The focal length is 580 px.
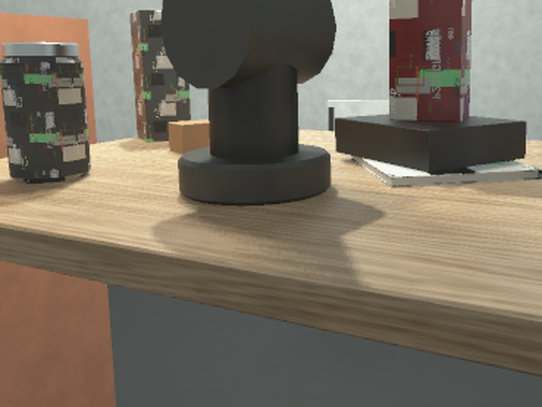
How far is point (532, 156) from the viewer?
68.1 cm

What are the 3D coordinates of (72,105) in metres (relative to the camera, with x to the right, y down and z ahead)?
(-0.202, -0.102, 0.612)

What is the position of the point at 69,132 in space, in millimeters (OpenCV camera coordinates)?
(-204, -73, 614)

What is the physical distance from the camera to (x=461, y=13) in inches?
22.74

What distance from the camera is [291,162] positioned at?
489mm

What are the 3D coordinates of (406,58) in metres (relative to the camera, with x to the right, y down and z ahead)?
(0.150, -0.162, 0.622)

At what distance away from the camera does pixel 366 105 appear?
2593 millimetres

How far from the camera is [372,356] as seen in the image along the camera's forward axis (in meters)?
2.062

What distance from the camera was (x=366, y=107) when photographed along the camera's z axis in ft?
8.516

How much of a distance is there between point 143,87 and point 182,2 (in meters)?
0.424

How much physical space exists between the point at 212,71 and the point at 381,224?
7.47 inches

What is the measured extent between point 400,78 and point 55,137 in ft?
1.210

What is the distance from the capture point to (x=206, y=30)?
476 millimetres

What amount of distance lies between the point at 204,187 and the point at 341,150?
0.241 m

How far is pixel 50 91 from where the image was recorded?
1.950 ft

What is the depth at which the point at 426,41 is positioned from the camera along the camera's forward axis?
0.605 m
